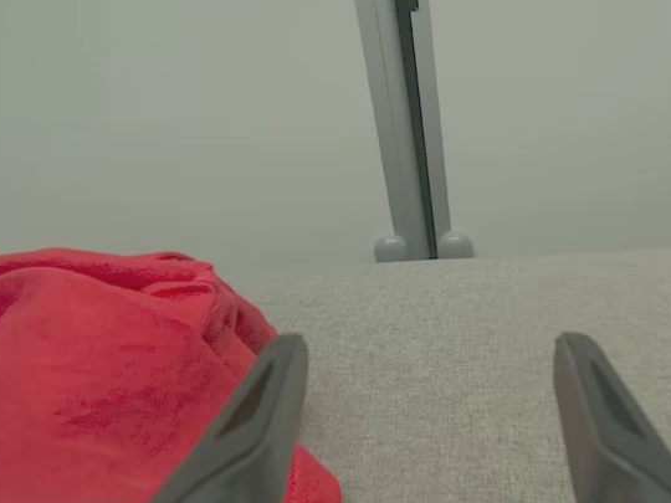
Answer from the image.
[request] For this photo, is the spot at pixel (6, 282) or the spot at pixel (209, 152) closer to the camera?
[reply] spot at pixel (6, 282)
[request] Calculate the distance from the spot at pixel (6, 175) to the spot at pixel (25, 168). (Unit: centimeters) Leave out the unit.
[reply] 3.1
[request] Let me know whether the spot at pixel (257, 493) is farther from the camera than 4.7 cm.
[reply] yes
[request] I need to know which is nearer the camera, the spot at pixel (533, 378) or the spot at pixel (6, 175).
[reply] spot at pixel (533, 378)
[request] Camera distance of the spot at pixel (25, 168)? (Unit: centimeters) Leave out the unit.
[reply] 78.6
[request] So how far away from us is the spot at pixel (24, 444) in this picture? (Unit: centimeters) Leave out the unit.
[reply] 14.9
[request] Distance, the spot at pixel (6, 282) to the spot at pixel (209, 152)? (Unit: centimeters) Leave out the unit.
[reply] 54.2
